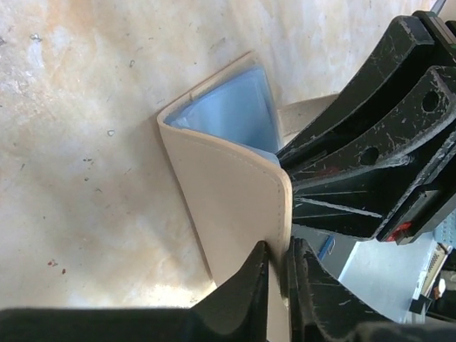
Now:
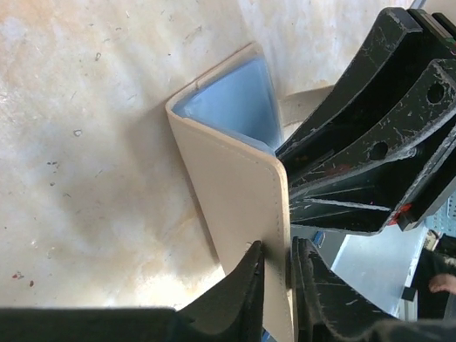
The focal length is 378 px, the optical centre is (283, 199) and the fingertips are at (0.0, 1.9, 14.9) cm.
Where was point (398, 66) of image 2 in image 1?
[406, 79]
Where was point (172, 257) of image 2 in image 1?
[191, 254]
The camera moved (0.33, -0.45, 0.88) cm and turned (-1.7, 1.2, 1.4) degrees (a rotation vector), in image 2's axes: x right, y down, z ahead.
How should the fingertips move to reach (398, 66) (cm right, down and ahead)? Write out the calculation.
In image 1: (406, 79)
Lens distortion: small
With the camera's turn undone = (406, 79) rotated by (1.7, -1.2, -1.4) degrees = (395, 64)
Disparity in x = 395 − 398 = -3 px, too small to triangulate
Depth by eye ≈ 17.2 cm
Right of the camera = (x − centre x) × depth / focal length = (398 − 283) × 17.2 / 378 = 5.2 cm
Down from the camera = (y − centre y) × depth / focal length = (66 − 199) × 17.2 / 378 = -6.1 cm
Offset = (right, down, depth) − fingertips = (5.2, -6.1, 17.2) − (0.0, 1.9, 14.9) = (5.2, -8.0, 2.3) cm
Between the fingers? no
